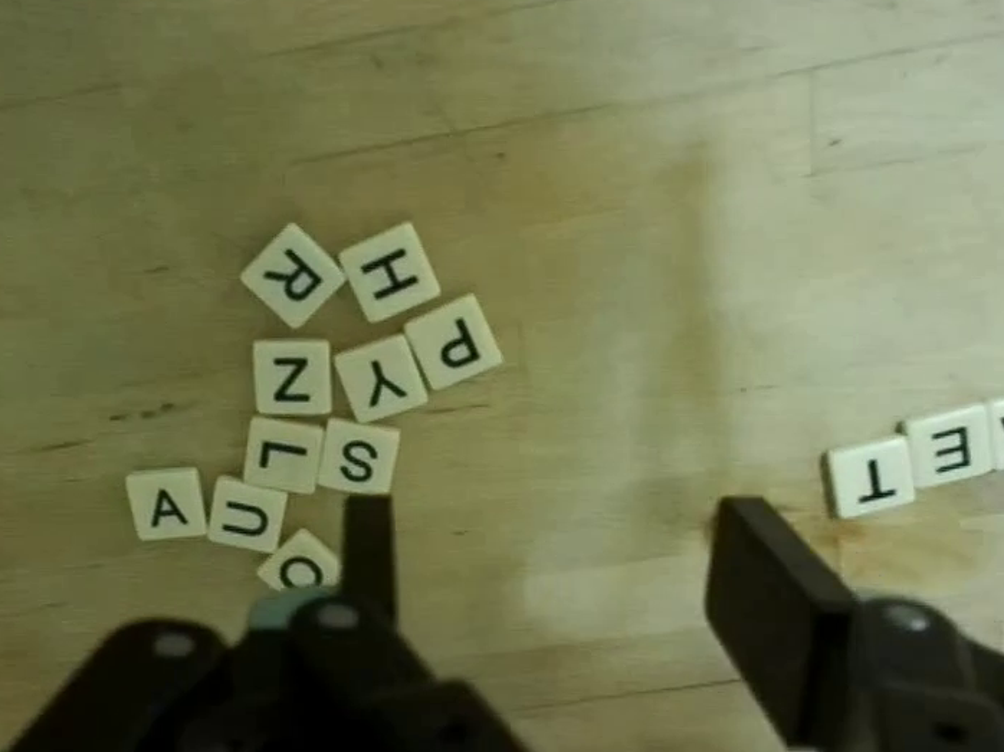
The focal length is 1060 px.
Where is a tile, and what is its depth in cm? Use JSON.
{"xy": [390, 275], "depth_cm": 24.9}
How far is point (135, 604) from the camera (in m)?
0.295
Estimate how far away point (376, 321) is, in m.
0.255
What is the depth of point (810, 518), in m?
0.274
